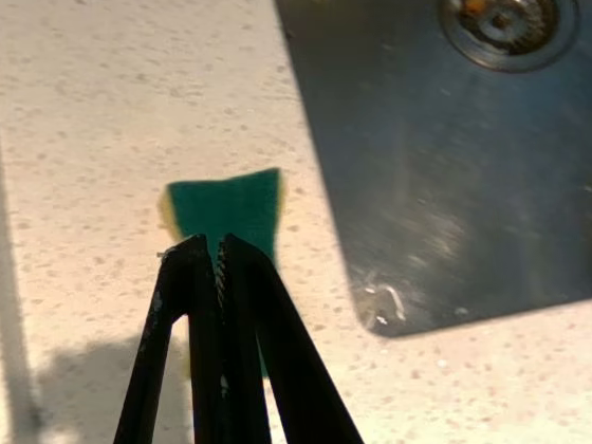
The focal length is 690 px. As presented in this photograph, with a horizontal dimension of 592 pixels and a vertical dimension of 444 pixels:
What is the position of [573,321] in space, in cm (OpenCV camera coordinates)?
(12.2, 4.7, 33.8)

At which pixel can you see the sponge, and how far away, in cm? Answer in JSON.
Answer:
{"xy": [228, 210], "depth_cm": 31.9}

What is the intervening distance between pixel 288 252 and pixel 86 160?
11.1 cm

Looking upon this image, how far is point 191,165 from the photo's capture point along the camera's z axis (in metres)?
0.34

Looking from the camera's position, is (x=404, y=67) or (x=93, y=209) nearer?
(x=93, y=209)

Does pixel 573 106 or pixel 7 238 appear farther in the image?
pixel 573 106

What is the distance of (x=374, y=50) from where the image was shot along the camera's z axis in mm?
661

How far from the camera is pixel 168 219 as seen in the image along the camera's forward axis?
0.33 m

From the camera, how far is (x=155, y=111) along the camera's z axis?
351 mm

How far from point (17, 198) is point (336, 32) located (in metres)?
0.41

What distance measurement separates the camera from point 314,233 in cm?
33.9

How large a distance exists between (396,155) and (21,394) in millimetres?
408

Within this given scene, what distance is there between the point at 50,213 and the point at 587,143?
1.548ft

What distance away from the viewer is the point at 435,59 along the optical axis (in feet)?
2.17

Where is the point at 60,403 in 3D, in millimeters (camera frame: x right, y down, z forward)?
(-108, 83, 295)

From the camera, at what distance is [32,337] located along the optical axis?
0.995 ft

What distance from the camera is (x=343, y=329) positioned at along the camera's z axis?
0.32 metres

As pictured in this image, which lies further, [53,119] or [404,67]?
[404,67]
